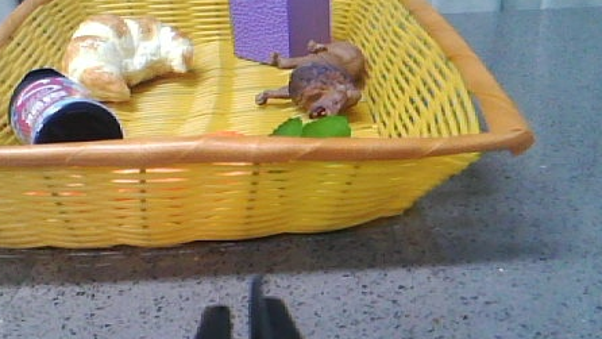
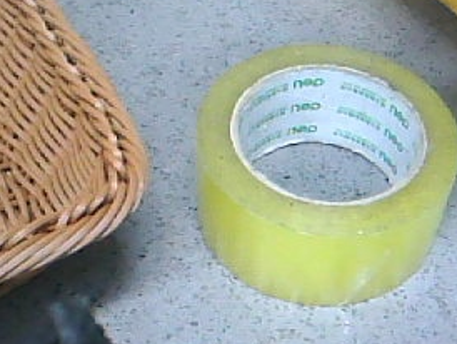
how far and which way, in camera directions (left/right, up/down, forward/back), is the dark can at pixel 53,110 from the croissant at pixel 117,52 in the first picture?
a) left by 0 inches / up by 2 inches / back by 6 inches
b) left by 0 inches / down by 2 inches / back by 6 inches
b
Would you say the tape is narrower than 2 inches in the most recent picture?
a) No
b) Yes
a
